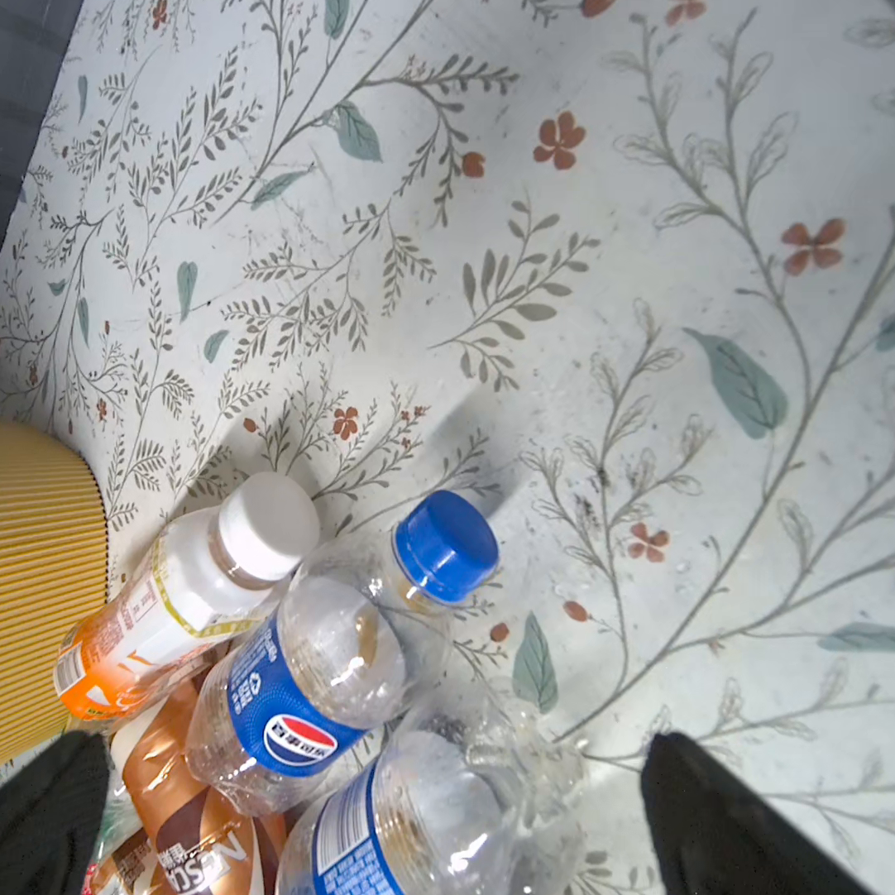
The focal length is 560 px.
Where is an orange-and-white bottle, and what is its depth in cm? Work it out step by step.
Pixel: (225, 552)
Opposite edges: (149, 549), (217, 643)
Span in pixels = √((217 - 149)² + (643 - 549)²) = 116 px
True span ≈ 4.8 cm
Distance = focal length × true span / span in pixels = 560 × 4.8 / 116 = 23.2 cm
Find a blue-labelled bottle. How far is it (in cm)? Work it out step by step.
Pixel: (324, 672)
Opposite edges: (286, 593), (403, 710)
Span in pixels = √((403 - 286)² + (710 - 593)²) = 165 px
True span ≈ 5.7 cm
Distance = focal length × true span / span in pixels = 560 × 5.7 / 165 = 19.3 cm
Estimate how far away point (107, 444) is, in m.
0.37
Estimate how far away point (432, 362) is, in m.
0.22
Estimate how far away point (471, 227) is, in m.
0.20
